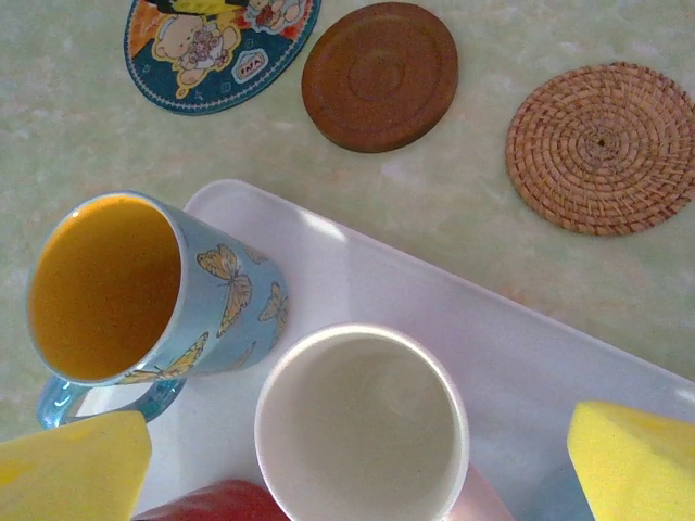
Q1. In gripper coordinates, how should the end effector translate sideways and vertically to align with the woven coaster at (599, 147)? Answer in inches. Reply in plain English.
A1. To line the gripper up with the woven coaster at (599, 147) in its own frame, it should move 5.7 in to the right and 1.2 in up.

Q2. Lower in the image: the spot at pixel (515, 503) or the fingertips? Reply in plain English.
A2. In the image, the spot at pixel (515, 503) appears lower than the fingertips.

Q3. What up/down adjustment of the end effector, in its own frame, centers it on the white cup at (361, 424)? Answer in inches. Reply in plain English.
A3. The up/down move of the end effector in its own frame that lines it up with the white cup at (361, 424) is 4.3 in down.

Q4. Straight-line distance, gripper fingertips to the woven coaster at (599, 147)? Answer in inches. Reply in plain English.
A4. The gap from the gripper tips to the woven coaster at (599, 147) is around 9.3 in.

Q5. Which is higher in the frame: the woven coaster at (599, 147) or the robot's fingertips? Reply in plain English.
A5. In the frame, the woven coaster at (599, 147) appears higher than the robot's fingertips.

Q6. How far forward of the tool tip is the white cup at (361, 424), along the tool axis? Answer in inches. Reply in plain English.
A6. The gripper's remaining advance to be level with the white cup at (361, 424) is 4.2 in.

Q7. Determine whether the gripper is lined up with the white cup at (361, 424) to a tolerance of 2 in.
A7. no

